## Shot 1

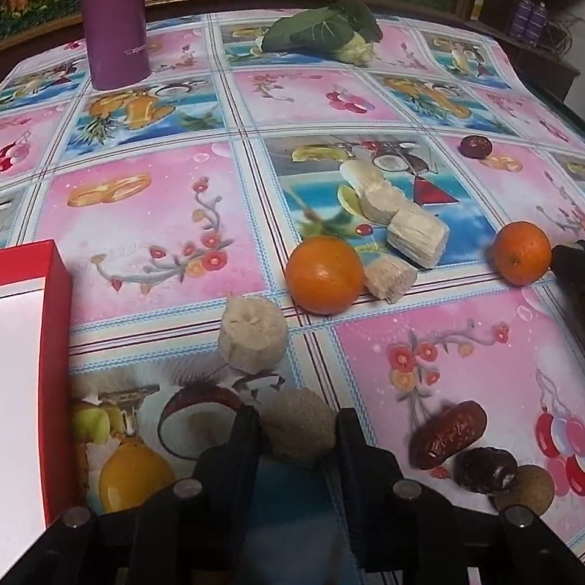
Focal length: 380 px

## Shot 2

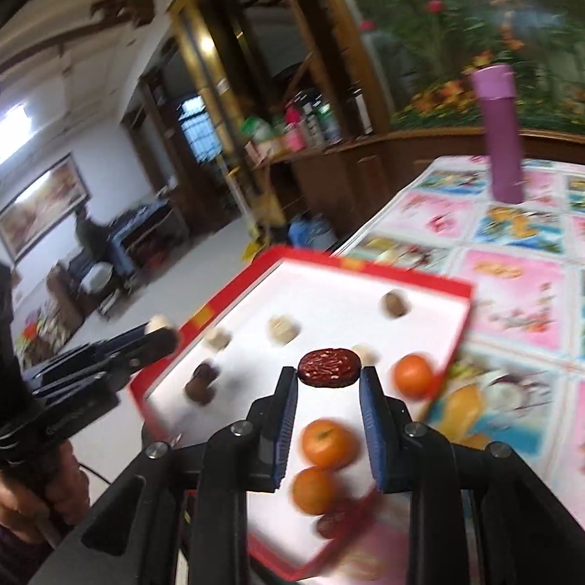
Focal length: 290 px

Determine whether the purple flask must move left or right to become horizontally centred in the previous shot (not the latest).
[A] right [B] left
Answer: [A]
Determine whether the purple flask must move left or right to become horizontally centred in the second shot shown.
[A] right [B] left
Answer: [B]
